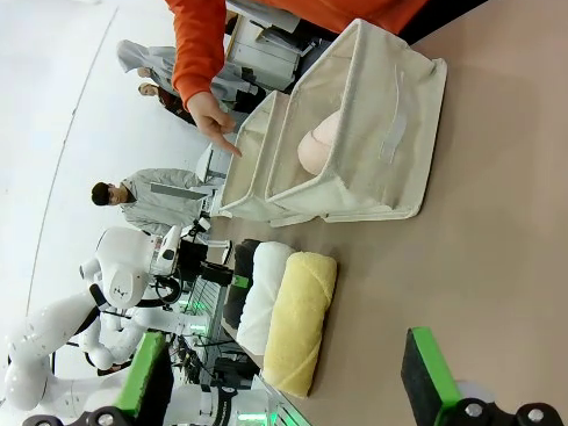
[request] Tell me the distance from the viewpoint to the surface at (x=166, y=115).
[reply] 485.1cm
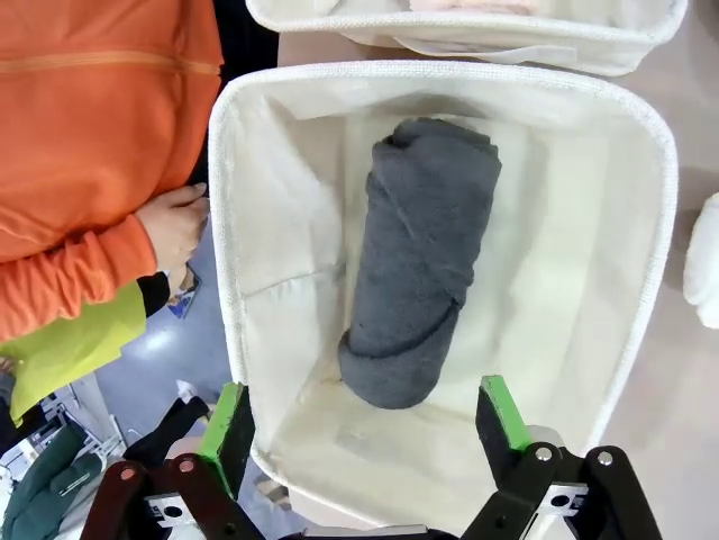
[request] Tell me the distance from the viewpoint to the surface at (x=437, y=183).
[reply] 21.3cm
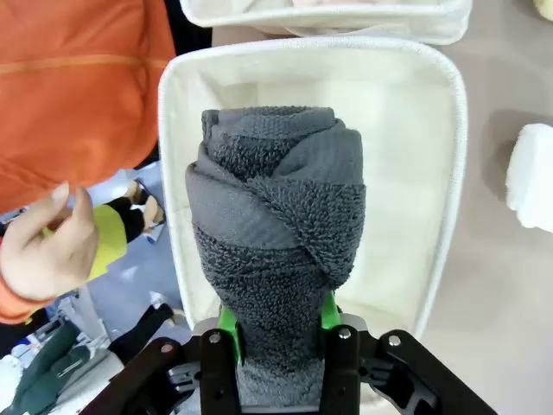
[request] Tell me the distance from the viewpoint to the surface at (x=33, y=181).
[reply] 34.0cm
